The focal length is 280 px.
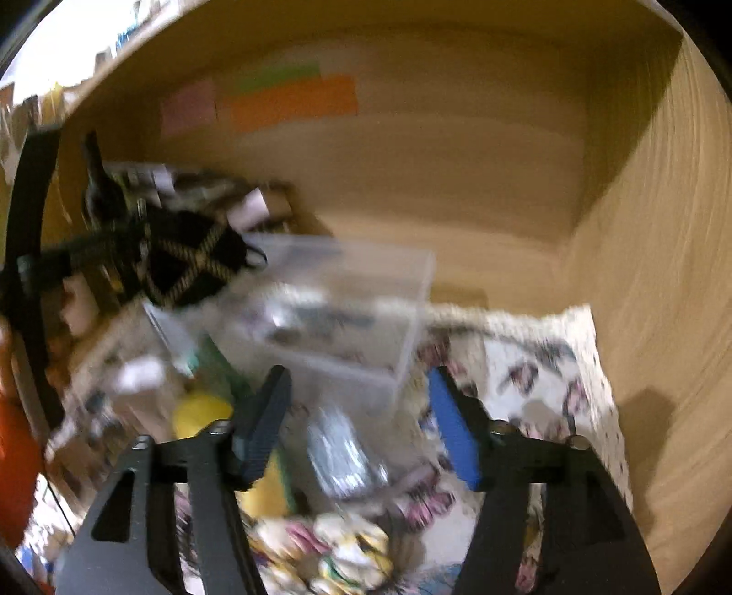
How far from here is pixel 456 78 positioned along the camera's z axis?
0.826ft

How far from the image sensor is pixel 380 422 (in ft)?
0.686

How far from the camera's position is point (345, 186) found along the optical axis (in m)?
0.385

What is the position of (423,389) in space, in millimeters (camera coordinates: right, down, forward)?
(55, 74, 232)

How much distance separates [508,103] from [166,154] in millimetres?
584

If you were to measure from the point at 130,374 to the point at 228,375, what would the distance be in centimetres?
12.2

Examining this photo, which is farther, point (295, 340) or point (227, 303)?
point (227, 303)

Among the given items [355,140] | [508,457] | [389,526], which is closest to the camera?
[508,457]

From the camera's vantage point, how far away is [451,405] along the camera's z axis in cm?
8.7

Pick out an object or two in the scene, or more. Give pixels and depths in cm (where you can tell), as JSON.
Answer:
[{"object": "butterfly-print cloth", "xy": [540, 366], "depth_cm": 22.6}, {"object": "yellow ball", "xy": [197, 412], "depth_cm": 15.5}, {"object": "floral scrunchie", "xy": [357, 559]}, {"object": "clear plastic box", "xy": [366, 293]}]

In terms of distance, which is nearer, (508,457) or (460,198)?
(508,457)

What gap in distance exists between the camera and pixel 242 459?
63 mm

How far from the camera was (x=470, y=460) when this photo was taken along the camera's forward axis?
65mm

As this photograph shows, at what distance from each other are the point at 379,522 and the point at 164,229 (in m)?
0.257

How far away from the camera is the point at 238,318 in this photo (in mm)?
325

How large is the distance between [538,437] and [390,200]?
342mm

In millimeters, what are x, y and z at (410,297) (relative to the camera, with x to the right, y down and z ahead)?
(59, -6, 324)

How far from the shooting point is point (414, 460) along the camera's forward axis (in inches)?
7.12
